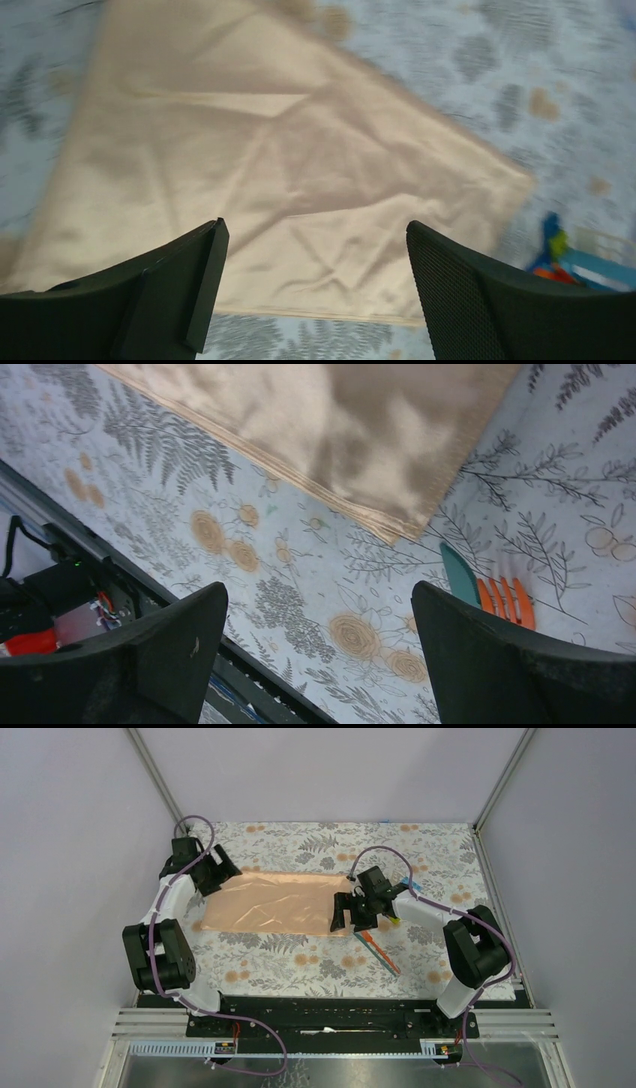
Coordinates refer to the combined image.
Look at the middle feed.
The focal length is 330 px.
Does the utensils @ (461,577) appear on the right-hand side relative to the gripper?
yes
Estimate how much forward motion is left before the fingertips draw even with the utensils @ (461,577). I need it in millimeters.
15 mm
